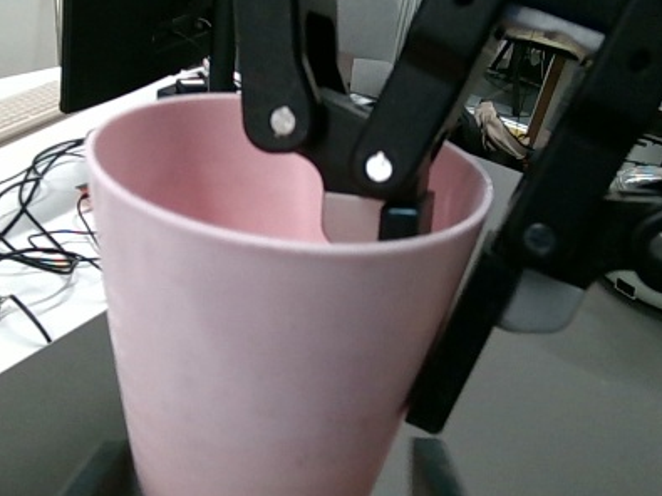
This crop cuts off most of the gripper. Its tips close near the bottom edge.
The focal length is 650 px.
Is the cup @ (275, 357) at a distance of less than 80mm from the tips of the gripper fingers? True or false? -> true
